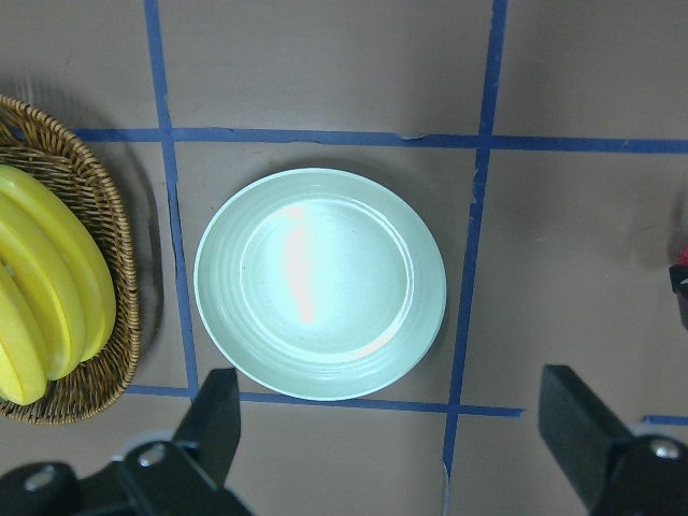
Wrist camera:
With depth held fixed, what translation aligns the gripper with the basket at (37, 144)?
Left 25.6 cm, up 7.6 cm
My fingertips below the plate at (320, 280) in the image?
Yes
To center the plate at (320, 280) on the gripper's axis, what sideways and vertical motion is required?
Left 4.3 cm, down 3.1 cm
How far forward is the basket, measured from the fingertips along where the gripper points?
Approximately 23.5 cm
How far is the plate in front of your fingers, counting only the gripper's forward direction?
Approximately 24.6 cm
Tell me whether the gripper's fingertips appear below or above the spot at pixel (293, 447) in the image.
Above
